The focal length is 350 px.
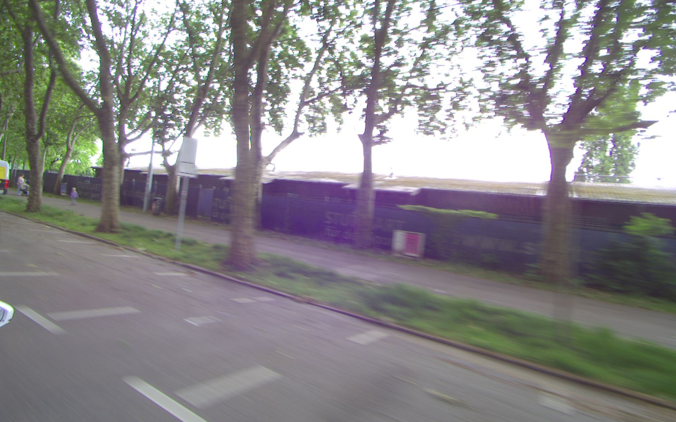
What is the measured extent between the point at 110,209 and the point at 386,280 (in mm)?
10800

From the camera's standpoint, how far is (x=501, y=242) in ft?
44.6

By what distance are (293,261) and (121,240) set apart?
656cm

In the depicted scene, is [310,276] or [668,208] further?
[668,208]

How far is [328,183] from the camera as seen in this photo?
2322 cm

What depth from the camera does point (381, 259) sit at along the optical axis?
13.5m

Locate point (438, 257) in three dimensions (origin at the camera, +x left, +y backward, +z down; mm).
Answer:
(-4199, -14779, 1537)

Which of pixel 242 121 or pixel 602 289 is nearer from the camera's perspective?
pixel 242 121

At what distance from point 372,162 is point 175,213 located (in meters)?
14.6

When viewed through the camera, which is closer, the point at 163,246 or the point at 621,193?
the point at 163,246

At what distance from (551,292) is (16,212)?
884 inches

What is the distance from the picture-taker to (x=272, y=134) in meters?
21.6

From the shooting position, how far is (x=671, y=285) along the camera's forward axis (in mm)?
10923

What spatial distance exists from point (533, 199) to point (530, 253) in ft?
18.0

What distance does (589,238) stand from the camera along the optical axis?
1214cm

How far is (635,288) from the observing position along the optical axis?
11.1 metres

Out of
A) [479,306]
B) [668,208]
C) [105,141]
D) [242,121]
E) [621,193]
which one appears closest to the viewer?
[479,306]

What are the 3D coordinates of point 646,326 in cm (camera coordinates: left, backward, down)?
(-662, -750, 221)

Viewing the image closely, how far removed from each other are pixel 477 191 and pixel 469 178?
197 inches

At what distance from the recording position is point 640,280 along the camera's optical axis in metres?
11.2

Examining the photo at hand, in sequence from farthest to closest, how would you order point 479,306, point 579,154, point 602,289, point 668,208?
point 668,208 > point 602,289 > point 479,306 > point 579,154

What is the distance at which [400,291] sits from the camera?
7.93 m

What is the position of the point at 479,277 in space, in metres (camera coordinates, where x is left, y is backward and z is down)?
(-4.70, -11.66, 1.86)
